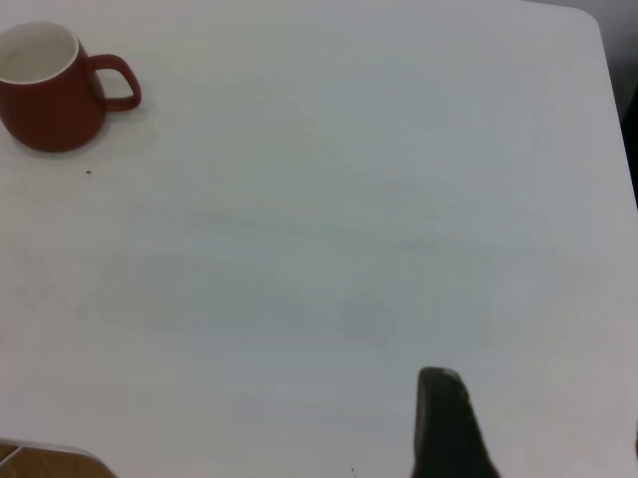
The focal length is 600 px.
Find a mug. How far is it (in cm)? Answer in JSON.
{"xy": [54, 105], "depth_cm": 49.8}
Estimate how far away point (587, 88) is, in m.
0.624
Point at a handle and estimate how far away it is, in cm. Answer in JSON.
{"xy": [101, 62], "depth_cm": 52.6}
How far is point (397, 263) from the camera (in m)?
0.519
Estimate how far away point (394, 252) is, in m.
0.523
